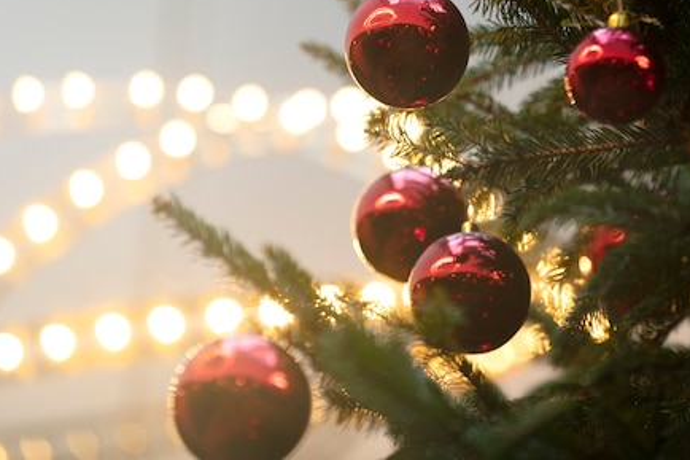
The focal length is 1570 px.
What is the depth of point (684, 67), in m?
1.044
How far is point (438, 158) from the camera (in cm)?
109.6
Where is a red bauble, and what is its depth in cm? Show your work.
Pixel: (407, 45)
Edges: (347, 31), (466, 61)
Span in the image = sqrt((466 - 347)^2 + (61 - 31)^2) = 123 px
Real span ≈ 8.0 cm
Distance from the camera = focal length * real span / span in the image = 1570 * 8.0 / 123 = 102.1 cm
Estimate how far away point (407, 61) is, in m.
1.019
